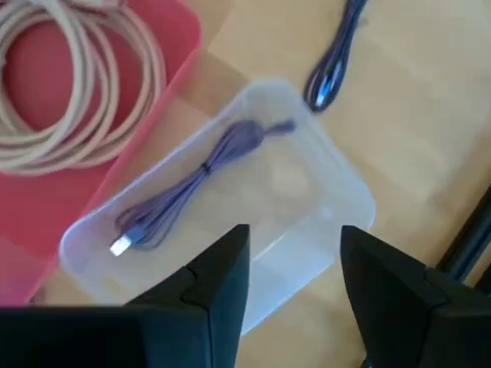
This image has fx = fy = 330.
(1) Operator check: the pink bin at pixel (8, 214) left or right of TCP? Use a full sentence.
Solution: The side of the gripper that the pink bin at pixel (8, 214) is on is the left.
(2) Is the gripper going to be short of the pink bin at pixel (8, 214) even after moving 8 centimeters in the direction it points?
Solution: yes
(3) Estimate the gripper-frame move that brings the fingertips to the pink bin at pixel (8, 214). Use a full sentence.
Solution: Measured from the fingertips in the tool frame, the pink bin at pixel (8, 214) lies 23.7 centimeters left, 7.2 centimeters down and 16.3 centimeters forward.
